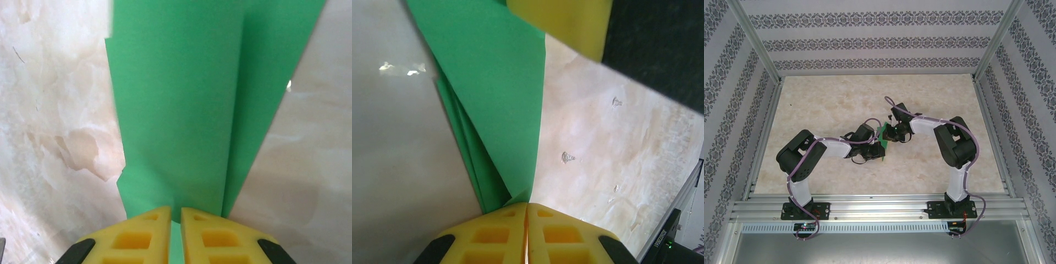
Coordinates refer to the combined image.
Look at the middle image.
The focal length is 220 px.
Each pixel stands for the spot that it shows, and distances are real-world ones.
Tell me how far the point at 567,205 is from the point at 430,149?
87mm

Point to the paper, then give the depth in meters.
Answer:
(500, 82), 0.069 meters

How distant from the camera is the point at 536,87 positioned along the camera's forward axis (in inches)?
3.15

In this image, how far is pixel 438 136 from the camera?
0.062 metres

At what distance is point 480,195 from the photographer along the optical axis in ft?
0.252

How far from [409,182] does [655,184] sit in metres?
0.271

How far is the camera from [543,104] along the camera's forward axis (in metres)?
0.089

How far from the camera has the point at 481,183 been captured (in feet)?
0.246

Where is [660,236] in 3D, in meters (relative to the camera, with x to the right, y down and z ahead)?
(0.204, 0.153, 0.321)

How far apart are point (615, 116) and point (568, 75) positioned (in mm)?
59

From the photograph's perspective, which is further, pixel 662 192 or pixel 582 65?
pixel 662 192

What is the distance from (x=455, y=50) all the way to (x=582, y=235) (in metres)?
0.063

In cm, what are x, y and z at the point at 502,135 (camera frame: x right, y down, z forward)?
(-0.8, 0.1, 7.5)

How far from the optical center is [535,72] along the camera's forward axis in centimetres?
7.8

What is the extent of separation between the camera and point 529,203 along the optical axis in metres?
0.088

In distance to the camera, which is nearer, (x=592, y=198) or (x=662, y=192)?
(x=592, y=198)

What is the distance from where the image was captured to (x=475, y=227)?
0.068 meters

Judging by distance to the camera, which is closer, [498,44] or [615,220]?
[498,44]
